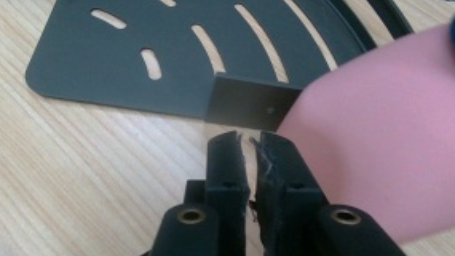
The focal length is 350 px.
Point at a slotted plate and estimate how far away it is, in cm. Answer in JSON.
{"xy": [139, 5], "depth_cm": 23.4}
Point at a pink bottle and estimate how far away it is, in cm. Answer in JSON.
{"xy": [419, 127], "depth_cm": 9.8}
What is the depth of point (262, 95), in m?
0.175
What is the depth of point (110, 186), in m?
0.172
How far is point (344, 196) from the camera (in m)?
0.098
